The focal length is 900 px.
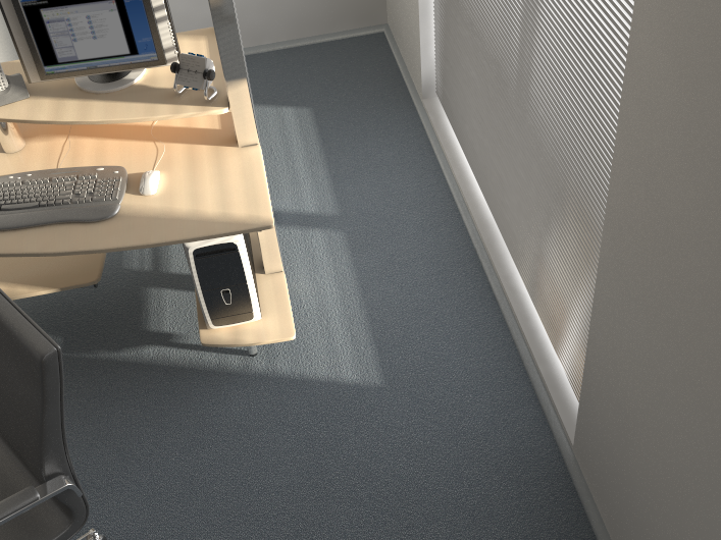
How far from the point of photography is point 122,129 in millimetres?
3096

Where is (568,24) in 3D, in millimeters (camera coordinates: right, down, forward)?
(539, -636, 2340)

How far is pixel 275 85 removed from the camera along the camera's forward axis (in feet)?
15.0

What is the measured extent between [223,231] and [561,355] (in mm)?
1181

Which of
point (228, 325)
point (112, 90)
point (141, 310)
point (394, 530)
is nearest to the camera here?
point (394, 530)

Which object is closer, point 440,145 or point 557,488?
point 557,488

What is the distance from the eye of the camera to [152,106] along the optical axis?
290 centimetres

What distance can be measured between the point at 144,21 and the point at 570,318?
164cm

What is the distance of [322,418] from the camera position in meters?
3.06

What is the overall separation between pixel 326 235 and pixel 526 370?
3.40 ft

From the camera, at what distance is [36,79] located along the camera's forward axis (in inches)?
117

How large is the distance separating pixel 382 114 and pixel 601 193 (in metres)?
2.08

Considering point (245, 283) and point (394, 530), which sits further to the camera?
point (245, 283)

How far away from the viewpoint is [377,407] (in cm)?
308

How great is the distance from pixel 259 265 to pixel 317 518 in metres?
1.03

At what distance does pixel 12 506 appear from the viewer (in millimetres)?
2040

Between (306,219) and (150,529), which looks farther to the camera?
(306,219)

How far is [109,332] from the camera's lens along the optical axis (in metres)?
3.42

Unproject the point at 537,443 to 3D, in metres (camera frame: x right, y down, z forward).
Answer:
(0.57, 0.55, 2.93)

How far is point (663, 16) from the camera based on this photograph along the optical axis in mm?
1682

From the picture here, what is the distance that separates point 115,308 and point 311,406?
942mm

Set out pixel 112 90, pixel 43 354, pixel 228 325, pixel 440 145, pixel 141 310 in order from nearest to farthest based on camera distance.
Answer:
pixel 43 354 → pixel 112 90 → pixel 228 325 → pixel 141 310 → pixel 440 145

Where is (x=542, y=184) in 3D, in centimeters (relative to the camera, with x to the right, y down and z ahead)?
(57, -27, 285)
